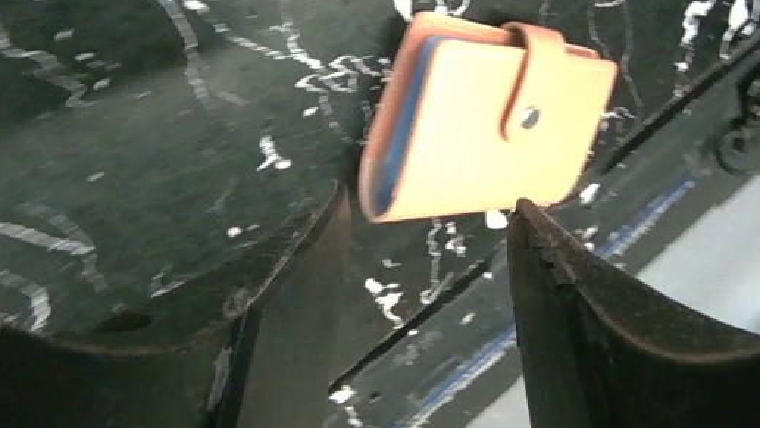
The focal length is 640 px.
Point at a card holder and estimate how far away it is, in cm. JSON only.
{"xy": [494, 97], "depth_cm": 23.2}
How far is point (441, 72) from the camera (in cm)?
21.3
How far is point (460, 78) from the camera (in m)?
0.218
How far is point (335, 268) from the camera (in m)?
0.133
